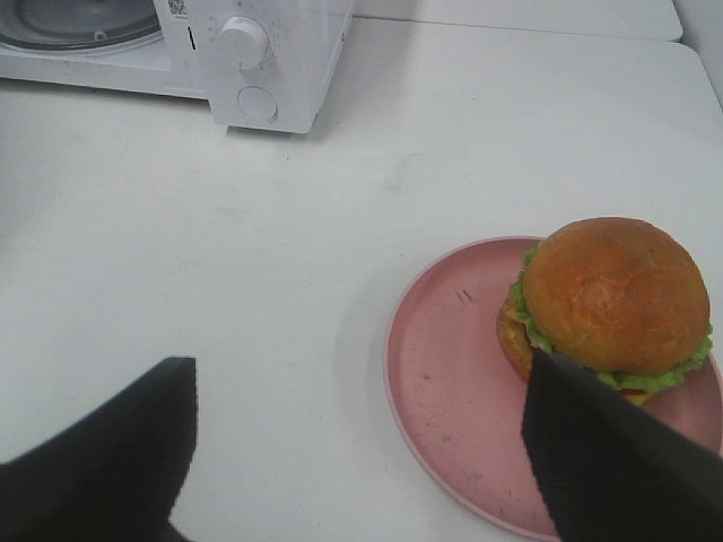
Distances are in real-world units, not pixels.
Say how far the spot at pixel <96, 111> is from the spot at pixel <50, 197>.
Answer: 4.7 in
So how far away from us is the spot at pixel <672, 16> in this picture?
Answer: 27.6 in
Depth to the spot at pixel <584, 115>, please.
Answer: 22.4 in
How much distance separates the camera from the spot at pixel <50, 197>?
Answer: 19.2 in
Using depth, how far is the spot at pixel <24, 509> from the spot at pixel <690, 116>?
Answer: 25.5 in
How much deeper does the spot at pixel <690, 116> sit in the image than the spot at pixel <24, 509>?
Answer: 19.9 in
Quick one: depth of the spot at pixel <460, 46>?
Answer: 25.3 in
